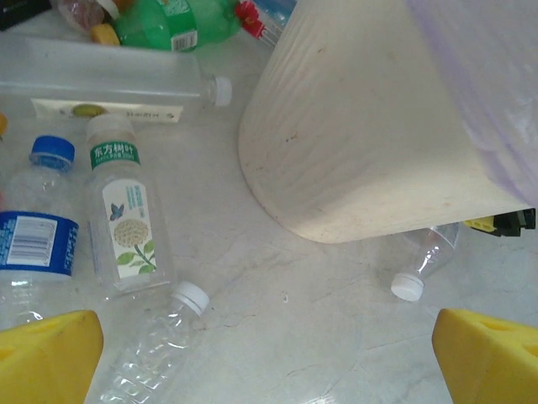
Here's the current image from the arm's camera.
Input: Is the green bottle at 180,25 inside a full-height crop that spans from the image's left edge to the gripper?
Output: Yes.
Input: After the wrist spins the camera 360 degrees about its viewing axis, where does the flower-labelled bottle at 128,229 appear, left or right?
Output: Left.
